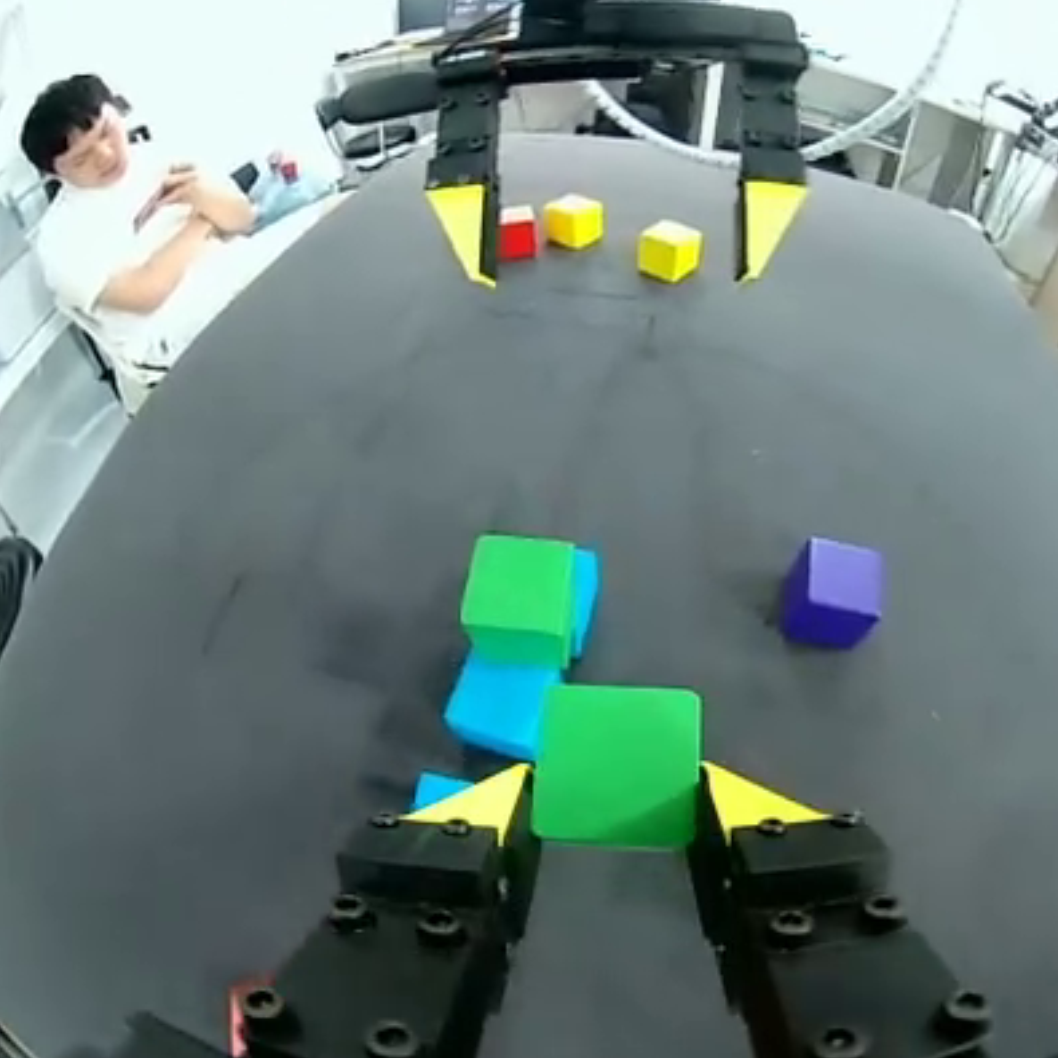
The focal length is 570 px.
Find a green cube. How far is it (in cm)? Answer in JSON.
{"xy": [620, 748], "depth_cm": 10.6}
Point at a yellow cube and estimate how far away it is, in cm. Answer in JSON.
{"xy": [673, 245], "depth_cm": 32.8}
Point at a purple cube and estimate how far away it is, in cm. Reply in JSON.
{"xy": [834, 587], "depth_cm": 20.0}
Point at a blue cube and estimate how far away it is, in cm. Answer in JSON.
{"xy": [494, 713], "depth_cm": 17.3}
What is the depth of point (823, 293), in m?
0.36
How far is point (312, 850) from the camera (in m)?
0.17
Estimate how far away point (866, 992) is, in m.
0.04
